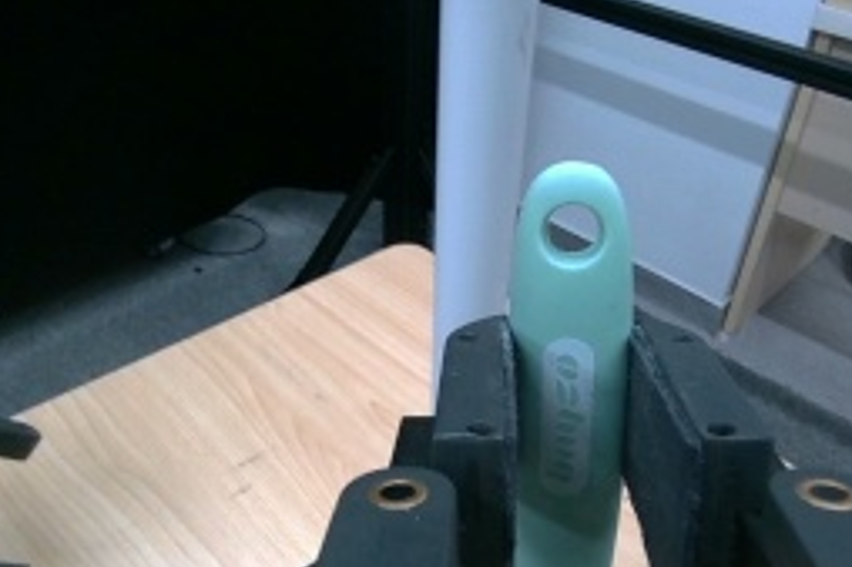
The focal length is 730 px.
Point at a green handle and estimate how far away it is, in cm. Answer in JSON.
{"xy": [568, 417], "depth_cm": 10.5}
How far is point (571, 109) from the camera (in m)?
1.67
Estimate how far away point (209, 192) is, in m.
1.75
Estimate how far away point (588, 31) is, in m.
1.56
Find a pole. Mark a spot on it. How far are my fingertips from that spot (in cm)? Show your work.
Where the fingertips would meet: pixel (562, 374), depth ≈ 11.2 cm
Pole: pixel (488, 115), depth ≈ 14.8 cm
Forward = object depth - fingertip depth = 14.8 - 11.2 = 3.6 cm
Right of the fingertips ≈ -1.2 cm
Down from the fingertips ≈ -5.0 cm
Total distance = √(forward² + right² + down²) = √(3.6² + (-1.2)² + (-5.0)²) = 6.3 cm
